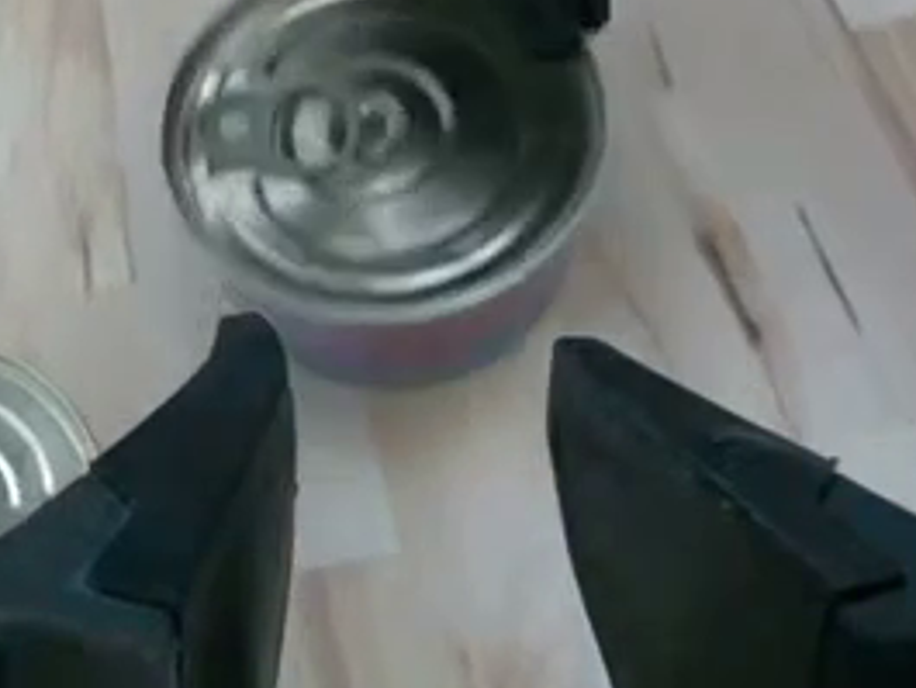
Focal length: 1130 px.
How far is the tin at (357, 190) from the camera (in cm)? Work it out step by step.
Actual size ≈ 7.6 cm
Edge pixels: (260, 307), (507, 13)
Size in the image = √((507 − 260)² + (307 − 13)²) = 384 px
Distance from the camera = focal length × actual size / size in the image = 1130 × 7.6 / 384 = 22.4 cm
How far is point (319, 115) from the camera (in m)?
0.22
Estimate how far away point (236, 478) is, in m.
0.07
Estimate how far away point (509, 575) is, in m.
0.21
